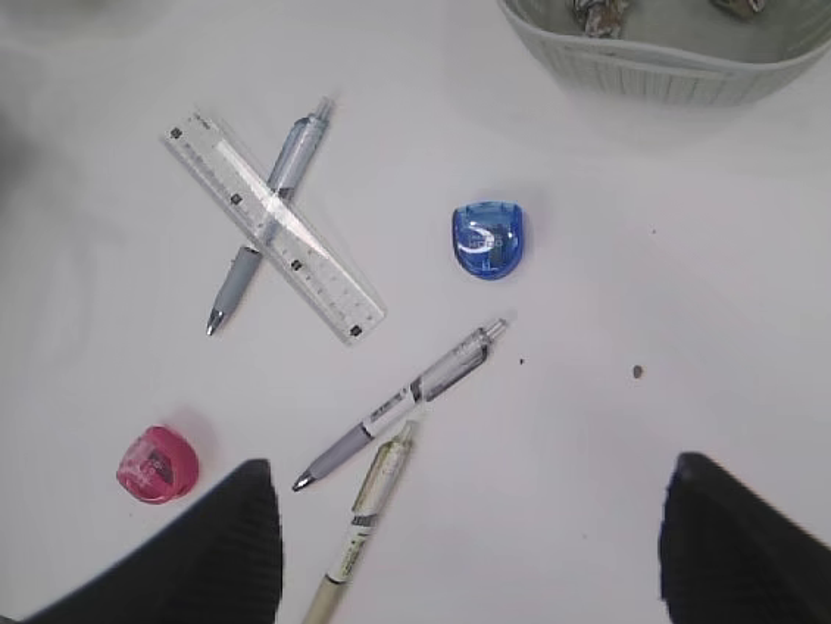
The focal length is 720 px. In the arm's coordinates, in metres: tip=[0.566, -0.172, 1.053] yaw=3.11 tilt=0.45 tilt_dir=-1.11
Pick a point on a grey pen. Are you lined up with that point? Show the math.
Grey pen: at (309, 131)
Where the gripper would land: (568, 355)
Offset right in the picture ~ -0.145 m
Offset up in the picture ~ 0.123 m
Picture right, in the arm's axes = (cos(yaw), sin(yaw)) = (cos(3.11), sin(3.11)) = (-1.000, 0.032)
Picture up, in the arm's axes = (-sin(yaw), cos(yaw)) = (-0.032, -1.000)
Move = offset right * picture right + offset up * picture up = -0.145 * (-1.000, 0.032) + 0.123 * (-0.032, -1.000) = (0.141, -0.128) m
Goal = tip + move = (0.566, -0.172) + (0.141, -0.128) = (0.707, -0.300) m
Distance to move = sqrt(0.141**2 + (-0.128)**2) = 0.190 m
Lined up (within 0.02 m)? 0.190 >= 0.02, so no
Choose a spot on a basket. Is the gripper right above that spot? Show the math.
Basket: at (681, 52)
Where the gripper would land: (568, 355)
Offset right in the picture ~ 0.048 m
Offset up in the picture ~ 0.124 m
Picture right, in the arm's axes = (cos(yaw), sin(yaw)) = (cos(3.11), sin(3.11)) = (-1.000, 0.032)
Picture up, in the arm's axes = (-sin(yaw), cos(yaw)) = (-0.032, -1.000)
Move = offset right * picture right + offset up * picture up = 0.048 * (-1.000, 0.032) + 0.124 * (-0.032, -1.000) = (-0.052, -0.122) m
Goal = tip + move = (0.566, -0.172) + (-0.052, -0.122) = (0.514, -0.294) m
Distance to move = sqrt((-0.052)**2 + (-0.122)**2) = 0.133 m
Lined up (within 0.02 m)? 0.133 >= 0.02, so no
